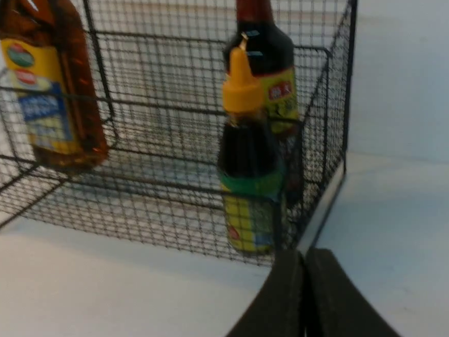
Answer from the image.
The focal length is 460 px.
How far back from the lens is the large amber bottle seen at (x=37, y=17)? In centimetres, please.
47 cm
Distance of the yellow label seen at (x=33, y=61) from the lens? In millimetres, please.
486 mm
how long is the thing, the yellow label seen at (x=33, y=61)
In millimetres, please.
123 mm
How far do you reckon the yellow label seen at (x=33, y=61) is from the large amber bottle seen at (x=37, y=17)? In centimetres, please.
5 cm
